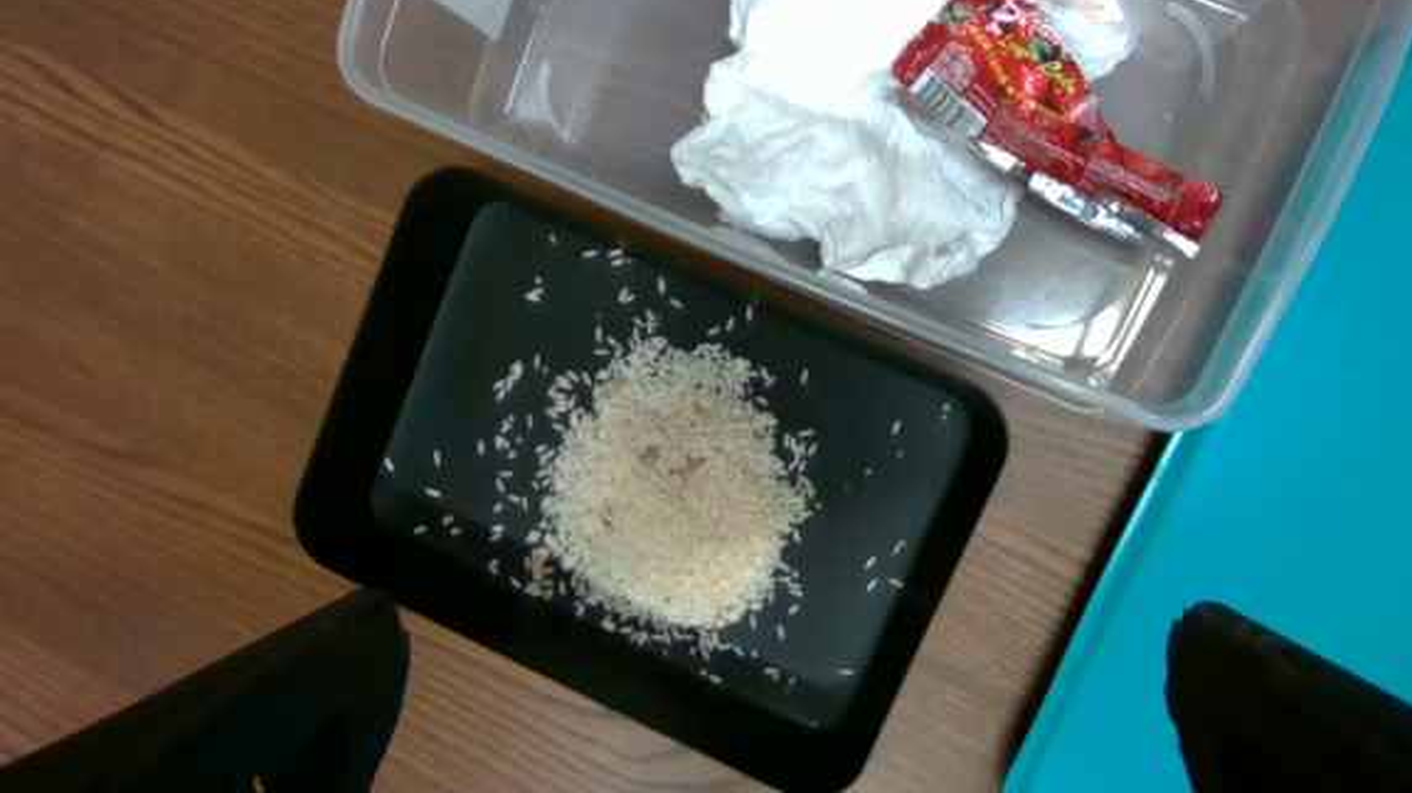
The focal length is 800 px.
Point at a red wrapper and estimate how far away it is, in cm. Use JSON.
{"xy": [989, 70], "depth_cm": 31.3}
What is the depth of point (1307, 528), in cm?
33.7
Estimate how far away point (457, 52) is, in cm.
32.8
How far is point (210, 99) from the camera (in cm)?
39.3
